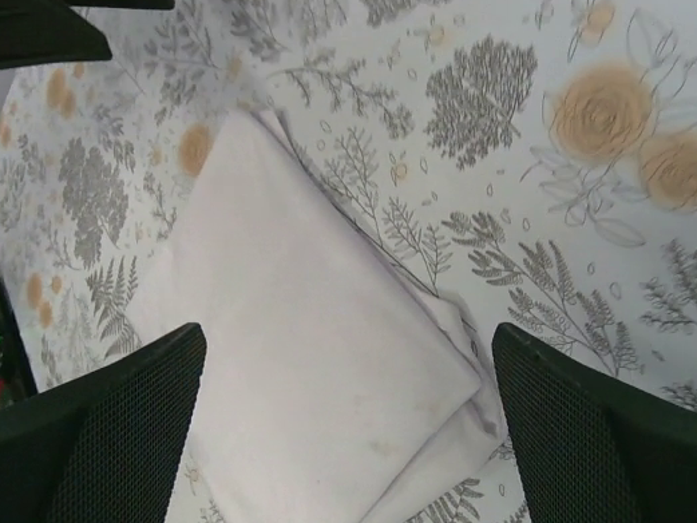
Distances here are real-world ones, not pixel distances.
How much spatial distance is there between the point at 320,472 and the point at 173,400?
7.28 inches

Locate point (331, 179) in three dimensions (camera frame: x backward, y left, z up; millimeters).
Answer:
(-312, 10, 48)

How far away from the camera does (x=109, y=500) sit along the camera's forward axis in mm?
92

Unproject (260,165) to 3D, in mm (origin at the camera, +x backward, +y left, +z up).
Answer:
(-323, 54, 59)

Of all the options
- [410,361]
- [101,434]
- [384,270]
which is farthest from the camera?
[384,270]

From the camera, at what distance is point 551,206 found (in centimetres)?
23.1

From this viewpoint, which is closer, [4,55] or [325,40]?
[4,55]

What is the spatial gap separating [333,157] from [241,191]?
6.4 cm

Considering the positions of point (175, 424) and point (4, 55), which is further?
point (4, 55)

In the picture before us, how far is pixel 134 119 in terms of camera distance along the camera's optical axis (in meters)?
0.46

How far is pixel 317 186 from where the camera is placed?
0.32 metres

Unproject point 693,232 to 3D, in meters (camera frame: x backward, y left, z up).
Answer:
(-0.197, -0.131, 0.011)

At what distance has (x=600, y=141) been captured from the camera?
220 millimetres

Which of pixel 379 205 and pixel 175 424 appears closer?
pixel 175 424

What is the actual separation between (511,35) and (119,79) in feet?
1.22

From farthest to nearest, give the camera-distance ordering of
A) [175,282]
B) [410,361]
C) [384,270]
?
[175,282] > [384,270] > [410,361]

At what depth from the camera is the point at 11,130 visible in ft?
2.10

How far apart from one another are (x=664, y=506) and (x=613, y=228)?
0.554ft

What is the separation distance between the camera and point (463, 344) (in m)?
0.25

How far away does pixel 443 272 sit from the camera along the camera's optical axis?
262 millimetres

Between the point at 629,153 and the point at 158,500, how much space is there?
0.684 ft

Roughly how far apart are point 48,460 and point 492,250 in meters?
0.21

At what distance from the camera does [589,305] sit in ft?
0.72
